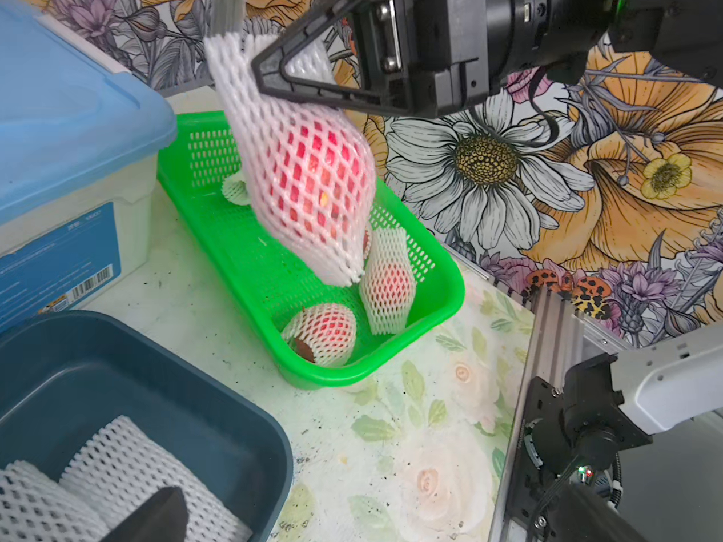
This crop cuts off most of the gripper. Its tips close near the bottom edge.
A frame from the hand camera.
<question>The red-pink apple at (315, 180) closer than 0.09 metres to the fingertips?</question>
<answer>no</answer>
